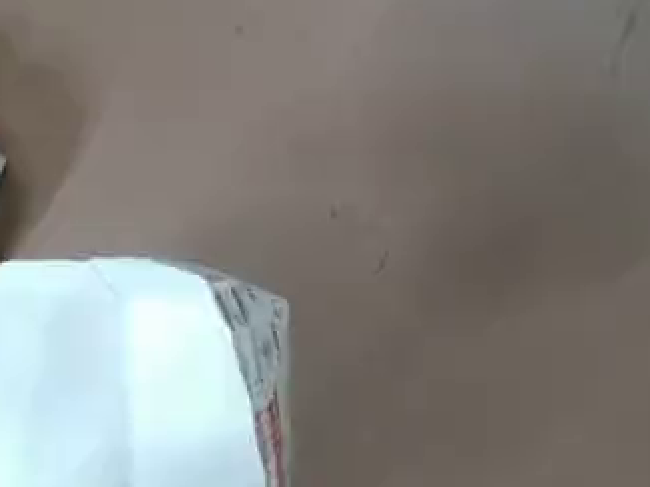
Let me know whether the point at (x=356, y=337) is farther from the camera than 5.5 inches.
yes
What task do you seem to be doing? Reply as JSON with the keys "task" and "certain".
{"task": "possibly picking up or moving an object over a flat surface", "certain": false}
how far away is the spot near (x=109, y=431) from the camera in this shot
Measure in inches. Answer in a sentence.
Seen from the camera, the spot near (x=109, y=431) lies at a depth of 7.1 inches.
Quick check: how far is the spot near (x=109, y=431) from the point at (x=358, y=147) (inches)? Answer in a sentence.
The spot near (x=109, y=431) and the point at (x=358, y=147) sit about 6.4 inches from each other.
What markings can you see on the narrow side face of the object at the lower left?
It has blurry dark print on a greyish background, with a red patch lower down.
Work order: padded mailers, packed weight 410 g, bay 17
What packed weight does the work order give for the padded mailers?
The work order gives a packed weight of 410 g.
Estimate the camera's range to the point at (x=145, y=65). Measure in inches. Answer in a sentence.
Relative to the camera, the point at (x=145, y=65) sits at a depth of 12.3 inches.
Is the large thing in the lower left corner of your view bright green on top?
No, it's white.
